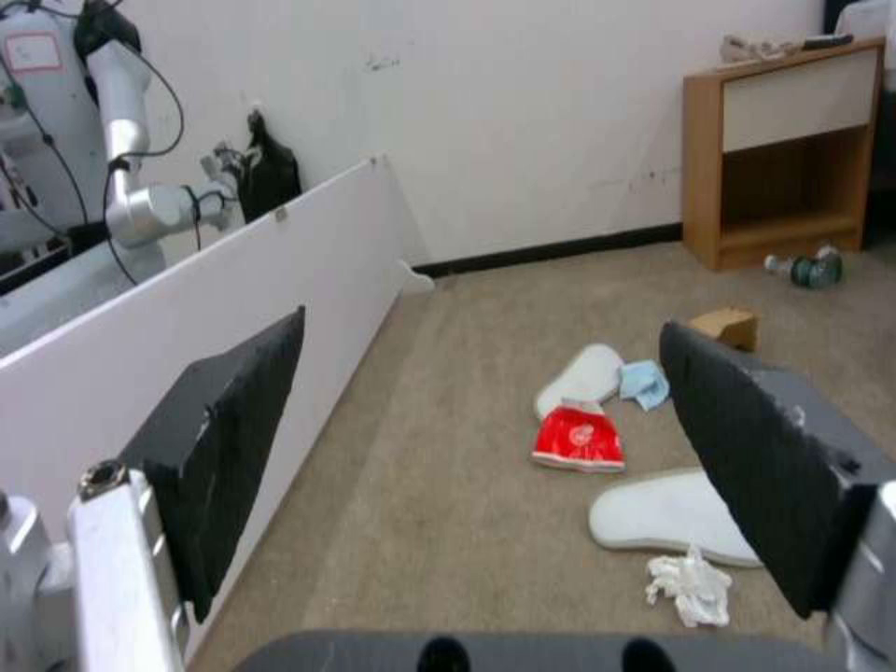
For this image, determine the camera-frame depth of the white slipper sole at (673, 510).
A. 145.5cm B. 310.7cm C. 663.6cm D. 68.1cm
D

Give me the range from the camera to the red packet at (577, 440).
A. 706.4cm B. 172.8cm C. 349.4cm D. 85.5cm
D

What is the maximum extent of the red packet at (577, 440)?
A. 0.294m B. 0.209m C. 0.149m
C

